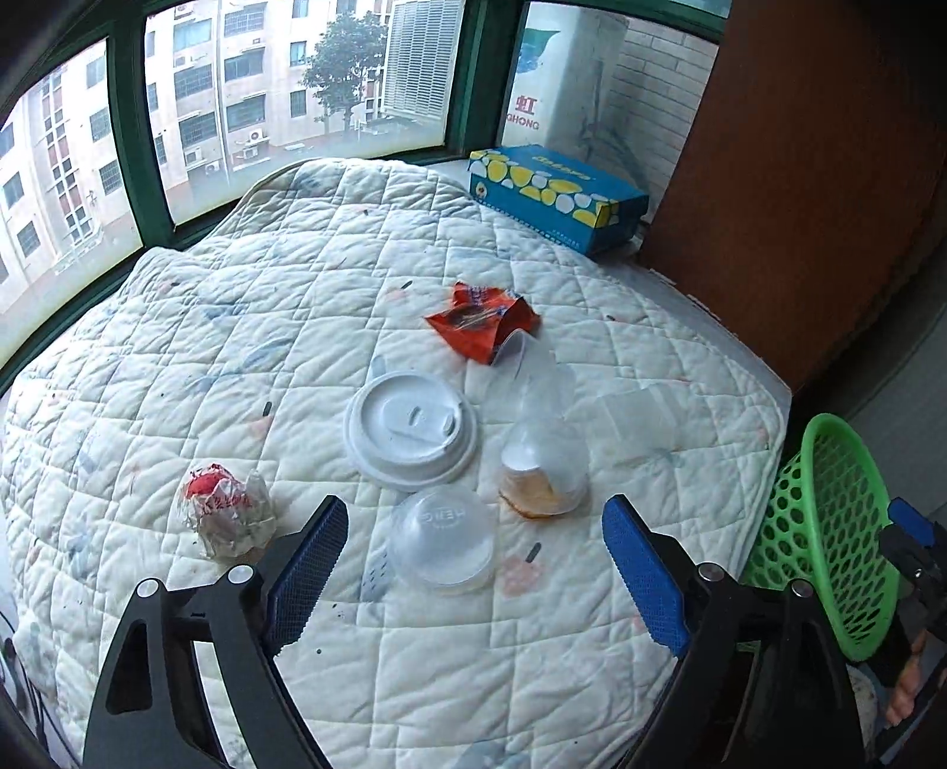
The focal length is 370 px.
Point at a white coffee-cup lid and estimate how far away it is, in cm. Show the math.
Position in the image: (412, 429)
Opposite edges: (352, 398), (467, 465)
Apparent span = sqrt((467 - 352)^2 + (465 - 398)^2) = 133 px
Physical span: about 9.0 cm
Depth = focal length * physical span / apparent span = 370 * 9.0 / 133 = 25.0 cm
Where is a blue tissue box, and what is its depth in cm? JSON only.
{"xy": [557, 199], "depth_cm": 39.1}
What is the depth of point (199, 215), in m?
0.395
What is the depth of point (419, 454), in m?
0.225
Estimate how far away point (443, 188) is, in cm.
46.7
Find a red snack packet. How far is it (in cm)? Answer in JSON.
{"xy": [483, 320], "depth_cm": 29.3}
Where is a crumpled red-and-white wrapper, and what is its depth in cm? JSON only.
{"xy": [225, 512], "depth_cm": 16.0}
